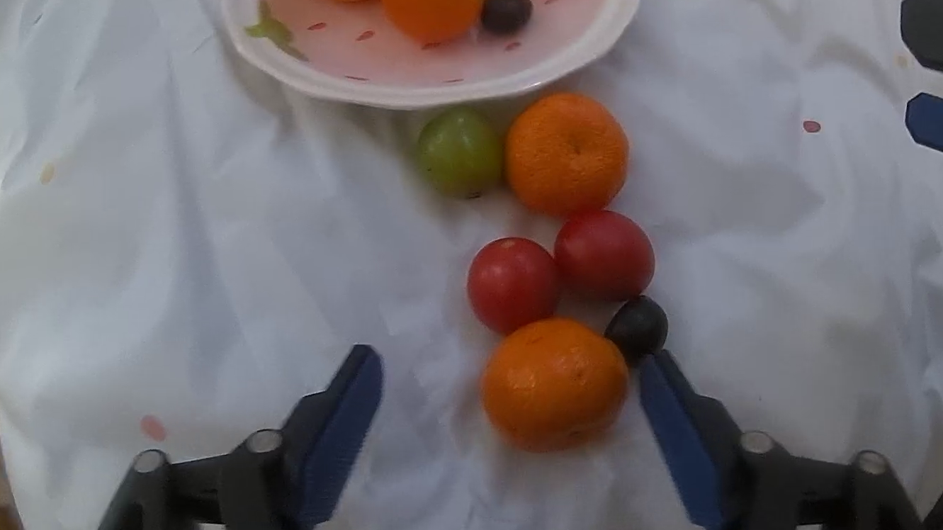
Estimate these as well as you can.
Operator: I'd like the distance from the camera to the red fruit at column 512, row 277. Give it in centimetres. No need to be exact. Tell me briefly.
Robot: 13 centimeters from the camera.
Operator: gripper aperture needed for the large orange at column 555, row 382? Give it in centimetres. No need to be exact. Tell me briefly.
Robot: Roughly 4 centimeters.
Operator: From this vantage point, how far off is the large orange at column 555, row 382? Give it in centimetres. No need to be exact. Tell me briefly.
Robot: Maybe 11 centimeters.
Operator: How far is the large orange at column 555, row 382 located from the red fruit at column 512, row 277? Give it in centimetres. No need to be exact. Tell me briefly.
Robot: Estimated: 4 centimeters.
